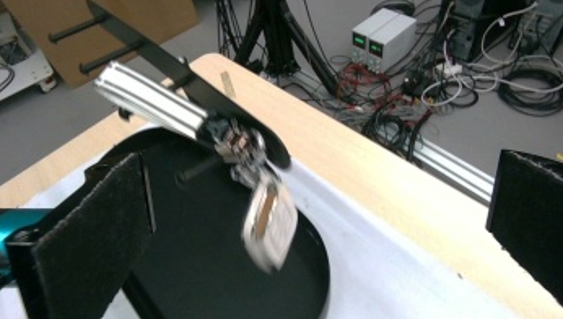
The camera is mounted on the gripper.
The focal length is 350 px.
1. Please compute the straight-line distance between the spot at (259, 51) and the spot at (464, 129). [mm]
948
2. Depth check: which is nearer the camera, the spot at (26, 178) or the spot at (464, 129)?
spot at (26, 178)
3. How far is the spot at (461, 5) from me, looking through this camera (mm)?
1247
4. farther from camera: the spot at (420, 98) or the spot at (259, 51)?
spot at (259, 51)
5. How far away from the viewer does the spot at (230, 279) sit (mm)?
312
